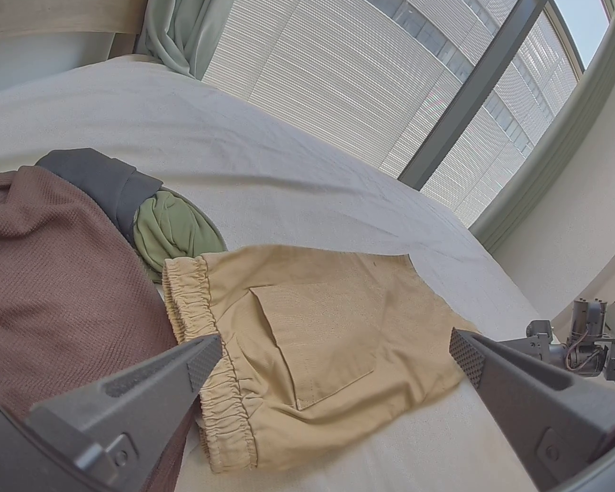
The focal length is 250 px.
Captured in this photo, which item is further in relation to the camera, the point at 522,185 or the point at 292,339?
the point at 522,185

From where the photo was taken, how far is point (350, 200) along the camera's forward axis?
64.9 cm

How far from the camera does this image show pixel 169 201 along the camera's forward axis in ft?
0.84

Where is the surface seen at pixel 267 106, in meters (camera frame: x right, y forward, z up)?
(-0.207, 1.076, 0.675)

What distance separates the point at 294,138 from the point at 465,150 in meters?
1.18

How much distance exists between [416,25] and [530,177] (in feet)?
4.40

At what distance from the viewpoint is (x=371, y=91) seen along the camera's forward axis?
1.09 m

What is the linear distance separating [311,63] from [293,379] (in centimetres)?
123.3

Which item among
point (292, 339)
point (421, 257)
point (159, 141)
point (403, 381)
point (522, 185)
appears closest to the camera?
point (292, 339)

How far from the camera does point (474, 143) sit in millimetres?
1292

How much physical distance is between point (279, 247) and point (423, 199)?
4.089 ft

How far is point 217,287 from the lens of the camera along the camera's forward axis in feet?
0.65

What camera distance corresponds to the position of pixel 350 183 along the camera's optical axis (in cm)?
77.7

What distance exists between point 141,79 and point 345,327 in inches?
32.37

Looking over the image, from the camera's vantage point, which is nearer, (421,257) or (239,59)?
(421,257)

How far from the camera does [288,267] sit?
28.7 centimetres

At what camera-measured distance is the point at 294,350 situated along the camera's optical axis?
0.21 m

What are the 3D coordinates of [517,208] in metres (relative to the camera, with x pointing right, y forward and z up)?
(1.608, 1.477, 0.244)

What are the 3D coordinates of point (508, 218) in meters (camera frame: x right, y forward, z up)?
(1.552, 1.527, 0.172)

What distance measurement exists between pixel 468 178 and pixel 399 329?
63.73 inches

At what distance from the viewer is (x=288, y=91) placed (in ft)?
3.42

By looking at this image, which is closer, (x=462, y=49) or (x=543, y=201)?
(x=462, y=49)

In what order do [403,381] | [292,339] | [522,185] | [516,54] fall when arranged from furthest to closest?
1. [522,185]
2. [516,54]
3. [403,381]
4. [292,339]
